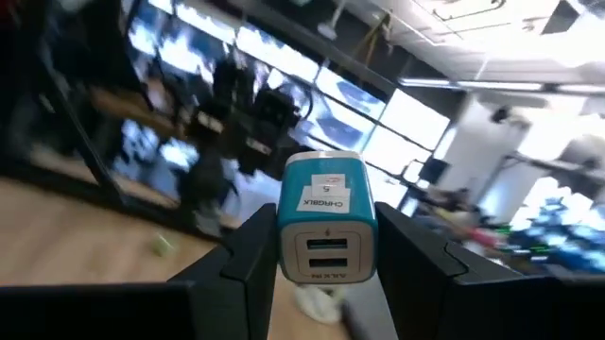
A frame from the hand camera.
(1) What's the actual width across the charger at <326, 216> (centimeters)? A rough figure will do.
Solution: 3 centimeters
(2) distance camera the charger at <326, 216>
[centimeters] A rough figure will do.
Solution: 9 centimeters
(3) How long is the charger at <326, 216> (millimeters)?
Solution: 46 millimeters
